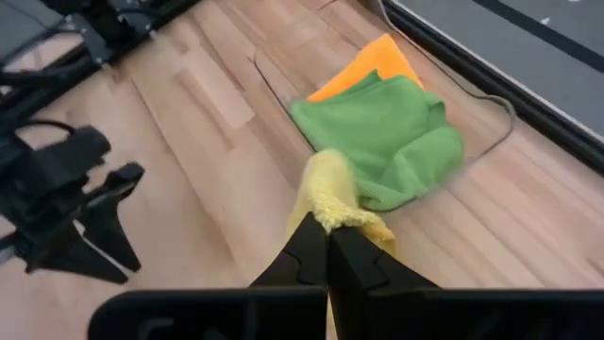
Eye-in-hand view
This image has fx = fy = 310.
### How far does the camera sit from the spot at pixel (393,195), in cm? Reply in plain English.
The spot at pixel (393,195) sits about 26.6 cm away.

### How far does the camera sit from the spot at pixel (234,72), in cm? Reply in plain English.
The spot at pixel (234,72) sits about 51.7 cm away.

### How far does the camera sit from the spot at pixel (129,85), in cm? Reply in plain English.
The spot at pixel (129,85) sits about 55.3 cm away.

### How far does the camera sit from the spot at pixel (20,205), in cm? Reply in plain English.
The spot at pixel (20,205) sits about 25.9 cm away.

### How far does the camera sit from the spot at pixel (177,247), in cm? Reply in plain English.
The spot at pixel (177,247) sits about 40.9 cm away.

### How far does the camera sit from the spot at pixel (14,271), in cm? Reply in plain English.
The spot at pixel (14,271) sits about 44.7 cm away.

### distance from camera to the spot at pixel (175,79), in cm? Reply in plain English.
Around 53.6 cm.

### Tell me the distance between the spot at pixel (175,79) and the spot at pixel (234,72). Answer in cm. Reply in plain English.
Estimated: 11.1 cm.

